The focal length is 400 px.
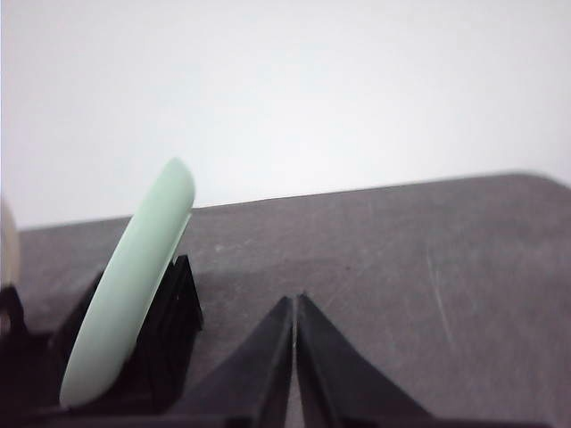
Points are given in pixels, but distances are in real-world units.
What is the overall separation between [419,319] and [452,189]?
0.37 meters

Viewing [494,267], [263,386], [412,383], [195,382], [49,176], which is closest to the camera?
[263,386]

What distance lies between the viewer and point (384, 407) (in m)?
0.06

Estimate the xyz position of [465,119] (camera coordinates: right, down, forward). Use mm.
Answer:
(286, -156, 674)

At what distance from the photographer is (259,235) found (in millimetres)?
592

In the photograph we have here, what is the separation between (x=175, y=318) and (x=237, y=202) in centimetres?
43.3

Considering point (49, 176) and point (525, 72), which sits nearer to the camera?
point (525, 72)

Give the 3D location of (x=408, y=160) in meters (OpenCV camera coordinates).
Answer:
(0.200, -0.092, 0.704)

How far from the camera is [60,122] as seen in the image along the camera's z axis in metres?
0.68

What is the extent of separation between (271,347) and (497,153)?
0.71 metres

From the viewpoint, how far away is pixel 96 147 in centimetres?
69.7

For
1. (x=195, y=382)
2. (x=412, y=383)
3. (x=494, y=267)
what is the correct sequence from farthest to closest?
(x=494, y=267) → (x=195, y=382) → (x=412, y=383)

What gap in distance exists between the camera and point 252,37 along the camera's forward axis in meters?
0.62

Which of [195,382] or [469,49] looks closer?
[195,382]

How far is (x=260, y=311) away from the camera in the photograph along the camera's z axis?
1.362ft

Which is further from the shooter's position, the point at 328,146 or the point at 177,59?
the point at 328,146

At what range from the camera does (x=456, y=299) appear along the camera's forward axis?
0.39 meters

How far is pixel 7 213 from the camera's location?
1.311 ft

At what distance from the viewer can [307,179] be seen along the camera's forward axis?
28.45 inches

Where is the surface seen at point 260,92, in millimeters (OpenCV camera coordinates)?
(-52, -196, 656)

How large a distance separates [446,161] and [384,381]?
0.69m

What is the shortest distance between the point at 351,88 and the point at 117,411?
544 mm

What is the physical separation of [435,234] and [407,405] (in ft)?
1.61
